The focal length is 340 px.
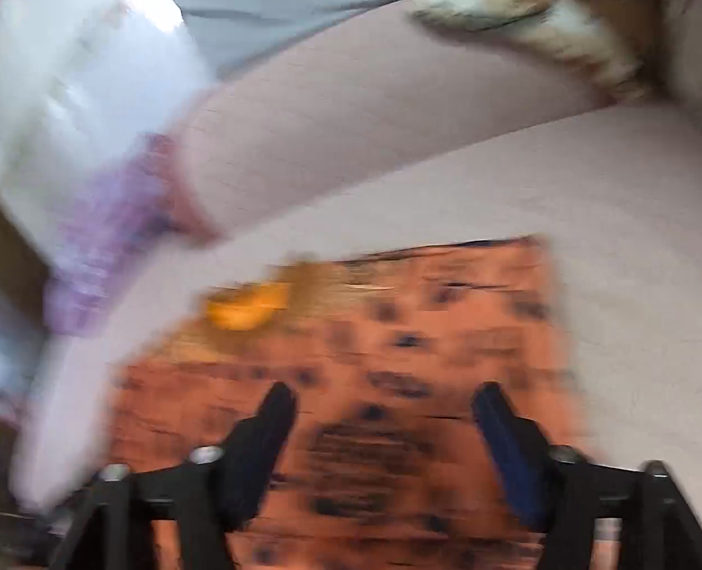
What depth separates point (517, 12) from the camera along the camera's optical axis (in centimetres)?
27.6

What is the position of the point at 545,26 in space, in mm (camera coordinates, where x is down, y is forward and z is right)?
(-314, 275, 223)

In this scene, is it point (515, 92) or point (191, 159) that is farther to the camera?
point (191, 159)

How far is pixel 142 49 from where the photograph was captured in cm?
55.9

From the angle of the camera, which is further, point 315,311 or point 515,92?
point 515,92

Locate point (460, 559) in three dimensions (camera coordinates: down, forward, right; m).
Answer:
(0.131, 0.119, 0.049)

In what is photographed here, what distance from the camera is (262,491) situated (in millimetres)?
79

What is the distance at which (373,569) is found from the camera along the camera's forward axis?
132 millimetres

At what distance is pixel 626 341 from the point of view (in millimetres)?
149

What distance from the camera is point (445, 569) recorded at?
0.388ft

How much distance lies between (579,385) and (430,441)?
88mm

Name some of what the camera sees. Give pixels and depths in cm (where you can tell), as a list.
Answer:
- pinkish sofa seat (683, 264)
- orange floral garment (377, 348): 22.8 cm

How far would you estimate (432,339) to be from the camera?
21.1 centimetres

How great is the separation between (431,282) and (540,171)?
0.17 meters

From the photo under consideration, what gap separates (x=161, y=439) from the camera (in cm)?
26.6

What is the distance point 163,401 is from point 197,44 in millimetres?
577

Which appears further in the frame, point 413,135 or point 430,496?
point 413,135

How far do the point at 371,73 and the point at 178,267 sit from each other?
401 mm
